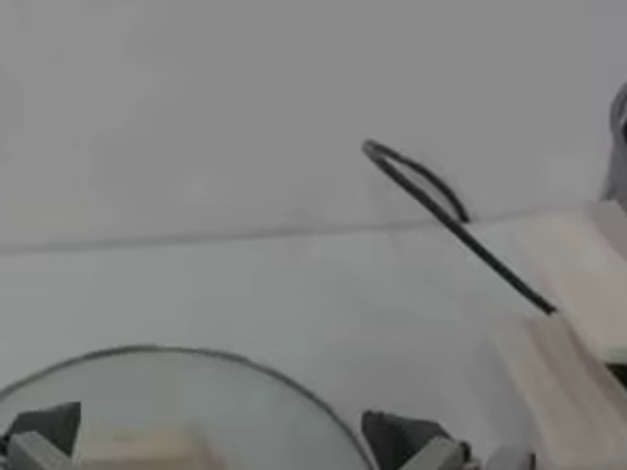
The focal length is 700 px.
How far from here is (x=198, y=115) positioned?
55.6cm

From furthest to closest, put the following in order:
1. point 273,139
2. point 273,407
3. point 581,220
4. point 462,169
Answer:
point 462,169 > point 273,139 > point 273,407 > point 581,220

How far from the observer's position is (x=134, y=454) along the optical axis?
348mm

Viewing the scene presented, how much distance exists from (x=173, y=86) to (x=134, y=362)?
215mm

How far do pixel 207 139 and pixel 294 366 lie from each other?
200 millimetres

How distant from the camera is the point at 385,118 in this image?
591mm

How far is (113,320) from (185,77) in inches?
7.72

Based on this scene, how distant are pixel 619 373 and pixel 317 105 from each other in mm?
337

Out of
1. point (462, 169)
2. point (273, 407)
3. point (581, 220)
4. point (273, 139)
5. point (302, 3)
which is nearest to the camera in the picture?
point (581, 220)

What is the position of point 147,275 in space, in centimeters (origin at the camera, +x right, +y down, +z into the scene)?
(-13.9, 3.4, 57.3)

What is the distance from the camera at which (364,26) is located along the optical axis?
54.5cm

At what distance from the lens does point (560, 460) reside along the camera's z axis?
0.287 m

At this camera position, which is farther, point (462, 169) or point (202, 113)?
point (462, 169)

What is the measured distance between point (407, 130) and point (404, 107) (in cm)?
2.1

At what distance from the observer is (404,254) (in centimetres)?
62.3

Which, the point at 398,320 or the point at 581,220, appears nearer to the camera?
the point at 581,220

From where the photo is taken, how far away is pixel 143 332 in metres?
0.514

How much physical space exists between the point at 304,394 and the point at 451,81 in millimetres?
277

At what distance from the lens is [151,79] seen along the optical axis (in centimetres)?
53.3

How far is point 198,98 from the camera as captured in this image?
1.801 ft

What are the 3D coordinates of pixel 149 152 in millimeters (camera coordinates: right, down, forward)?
(-135, -68, 564)

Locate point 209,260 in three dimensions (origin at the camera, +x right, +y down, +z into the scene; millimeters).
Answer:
(-91, 22, 596)

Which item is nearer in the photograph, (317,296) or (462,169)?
(317,296)
